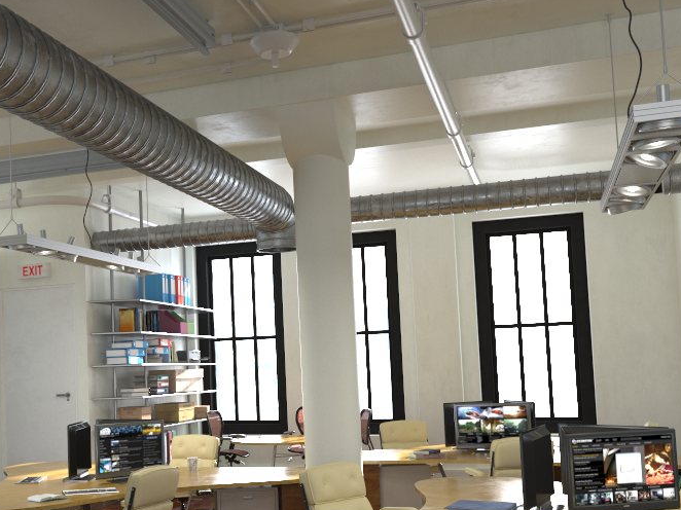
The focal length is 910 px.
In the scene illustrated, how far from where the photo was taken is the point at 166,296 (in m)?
13.6

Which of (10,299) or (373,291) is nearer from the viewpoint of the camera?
(10,299)

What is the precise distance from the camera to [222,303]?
69.8 feet

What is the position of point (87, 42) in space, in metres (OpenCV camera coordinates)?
(-2.02, -1.72, 7.24)

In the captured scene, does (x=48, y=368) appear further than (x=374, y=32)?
Yes

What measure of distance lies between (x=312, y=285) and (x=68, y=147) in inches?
119

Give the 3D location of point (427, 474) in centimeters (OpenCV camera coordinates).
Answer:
(94, 242, 1028)

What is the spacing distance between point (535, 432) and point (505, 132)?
4.95 m

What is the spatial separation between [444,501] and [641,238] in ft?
27.9

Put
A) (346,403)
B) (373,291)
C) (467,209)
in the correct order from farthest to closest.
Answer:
(373,291)
(467,209)
(346,403)

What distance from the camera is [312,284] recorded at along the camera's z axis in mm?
8461

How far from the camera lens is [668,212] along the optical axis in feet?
47.1

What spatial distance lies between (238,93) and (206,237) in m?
3.89

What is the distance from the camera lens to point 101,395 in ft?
40.5

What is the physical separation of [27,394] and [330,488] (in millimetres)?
6830

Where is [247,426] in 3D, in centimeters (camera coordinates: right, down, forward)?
(-157, 292, 1545)

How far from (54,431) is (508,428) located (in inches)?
234

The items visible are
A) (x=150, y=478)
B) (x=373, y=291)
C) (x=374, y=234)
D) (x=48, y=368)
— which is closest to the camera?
(x=150, y=478)

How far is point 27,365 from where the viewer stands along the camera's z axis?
12.2 meters

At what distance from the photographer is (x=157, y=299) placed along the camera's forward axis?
44.4 feet

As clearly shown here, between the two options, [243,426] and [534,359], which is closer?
[243,426]

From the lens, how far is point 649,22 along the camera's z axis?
25.7 feet

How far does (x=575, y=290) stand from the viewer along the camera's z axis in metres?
14.6
